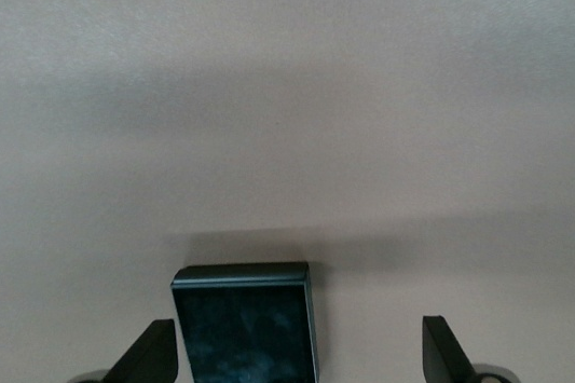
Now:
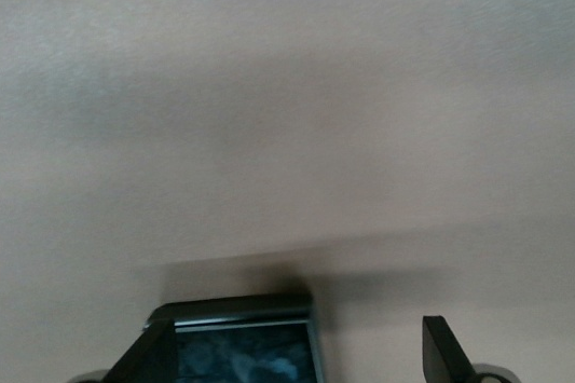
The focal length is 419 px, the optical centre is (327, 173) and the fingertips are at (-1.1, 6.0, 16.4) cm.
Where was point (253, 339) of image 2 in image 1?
[259, 295]
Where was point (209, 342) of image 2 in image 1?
[223, 296]
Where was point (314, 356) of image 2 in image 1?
[308, 313]
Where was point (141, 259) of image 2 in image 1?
[172, 228]
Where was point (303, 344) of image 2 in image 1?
[299, 302]
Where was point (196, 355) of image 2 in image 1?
[212, 307]
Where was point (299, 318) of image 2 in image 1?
[297, 280]
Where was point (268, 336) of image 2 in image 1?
[271, 293]
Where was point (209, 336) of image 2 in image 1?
[224, 291]
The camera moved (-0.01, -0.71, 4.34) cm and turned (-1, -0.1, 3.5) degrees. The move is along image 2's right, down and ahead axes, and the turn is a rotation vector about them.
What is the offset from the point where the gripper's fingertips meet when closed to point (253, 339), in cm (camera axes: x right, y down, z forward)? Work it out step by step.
Same point in image 1: (259, 295)
Lens distortion: small
Without the rotation = (259, 295) rotated by (1, 0.1, -3.5) degrees = (267, 291)
Parallax in y = 291 − 339 = -48 px
Pixels from centre = 291 − 173 = 118 px
Depth = (focal length × move down − pixels from centre × move ahead) / parallax = (419 × (-0.71) − 118 × 4.34) / (-48) = (-297.49 − 512.12) / (-48) = -809.61 / (-48) = 16.9 cm
Right of the camera = (x − centre x) × depth / focal length = (253 − 327) × 16.9 / 419 = -3.0 cm
Down from the camera = (y − centre y) × depth / focal length = (339 − 173) × 16.9 / 419 = 6.7 cm
Offset = (right, down, depth) − fingertips = (-3.0, 6.7, 16.9) − (-1.1, 6.0, 16.4) = (-1.9, 0.7, 0.5) cm
Would closing now pinch that exact spot? yes
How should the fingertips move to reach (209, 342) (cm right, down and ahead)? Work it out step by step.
Same point in image 1: (223, 296)
Lens distortion: small
Without the rotation = (223, 296) rotated by (1, 0.1, -3.5) degrees = (232, 294)
Parallax in y = 294 − 342 = -48 px
Pixels from centre = 294 − 173 = 121 px
Depth = (focal length × move down − pixels from centre × move ahead) / parallax = (419 × (-0.71) − 121 × 4.34) / (-48) = (-297.49 − 525.14) / (-48) = -822.63 / (-48) = 17.1 cm
Right of the camera = (x − centre x) × depth / focal length = (209 − 327) × 17.1 / 419 = -4.8 cm
Down from the camera = (y − centre y) × depth / focal length = (342 − 173) × 17.1 / 419 = 6.9 cm
Offset = (right, down, depth) − fingertips = (-4.8, 6.9, 17.1) − (-1.1, 6.0, 16.4) = (-3.7, 0.9, 0.7) cm
Would closing now pinch that exact spot? maybe
